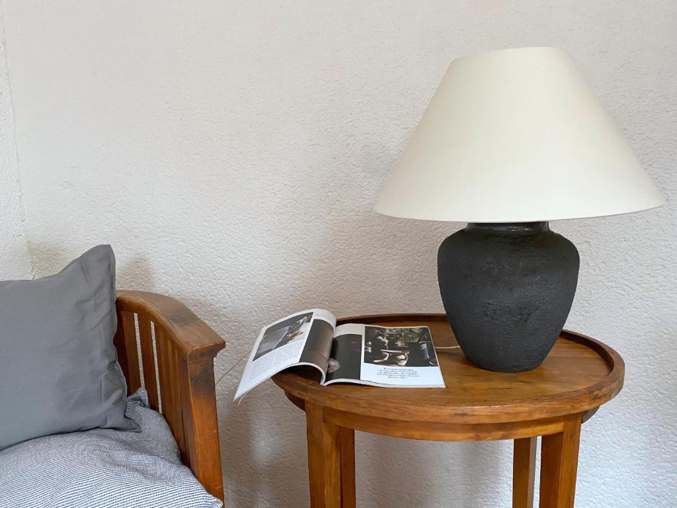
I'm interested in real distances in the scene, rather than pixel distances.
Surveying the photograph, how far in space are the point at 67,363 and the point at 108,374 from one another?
8 centimetres

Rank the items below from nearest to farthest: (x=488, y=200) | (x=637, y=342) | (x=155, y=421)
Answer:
(x=488, y=200) < (x=155, y=421) < (x=637, y=342)

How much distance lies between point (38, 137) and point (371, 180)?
0.87 metres

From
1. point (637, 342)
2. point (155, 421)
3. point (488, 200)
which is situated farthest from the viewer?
point (637, 342)

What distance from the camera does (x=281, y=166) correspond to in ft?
4.58

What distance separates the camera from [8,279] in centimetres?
147

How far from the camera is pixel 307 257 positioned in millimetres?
1430

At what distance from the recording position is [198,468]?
93 centimetres

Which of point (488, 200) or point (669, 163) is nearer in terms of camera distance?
point (488, 200)

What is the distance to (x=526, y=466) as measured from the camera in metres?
1.04

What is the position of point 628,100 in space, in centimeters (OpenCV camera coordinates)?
(61, -32, 123)

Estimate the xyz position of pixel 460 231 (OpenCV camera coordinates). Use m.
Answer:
(0.19, -0.04, 0.93)

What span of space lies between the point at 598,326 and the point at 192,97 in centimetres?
109

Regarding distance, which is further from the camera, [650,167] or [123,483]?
[650,167]

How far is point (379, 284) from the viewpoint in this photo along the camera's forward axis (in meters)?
1.41

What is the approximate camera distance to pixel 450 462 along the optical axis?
143 centimetres

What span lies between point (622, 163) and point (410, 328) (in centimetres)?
48

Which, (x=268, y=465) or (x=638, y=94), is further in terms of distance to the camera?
(x=268, y=465)

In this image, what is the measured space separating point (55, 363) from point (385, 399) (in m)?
0.58

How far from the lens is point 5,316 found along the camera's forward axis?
3.26 ft

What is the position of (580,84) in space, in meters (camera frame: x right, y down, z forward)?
(0.36, -0.25, 0.87)

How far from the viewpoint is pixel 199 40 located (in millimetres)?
1381

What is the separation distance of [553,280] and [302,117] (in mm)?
750
